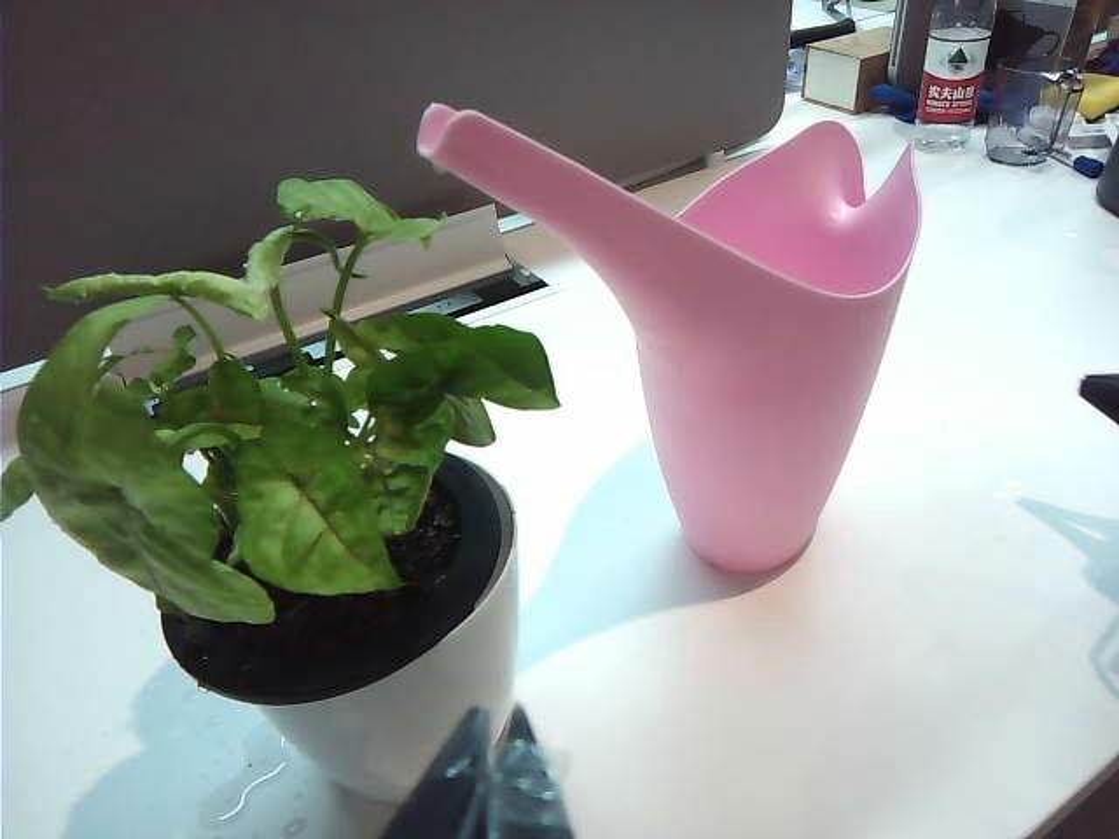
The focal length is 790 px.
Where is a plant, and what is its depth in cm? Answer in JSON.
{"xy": [324, 458], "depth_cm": 22.8}
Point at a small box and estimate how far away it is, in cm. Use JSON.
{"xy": [845, 65], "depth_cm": 107.1}
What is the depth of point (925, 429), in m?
0.55
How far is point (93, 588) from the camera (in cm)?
49.4
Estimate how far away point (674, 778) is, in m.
0.37
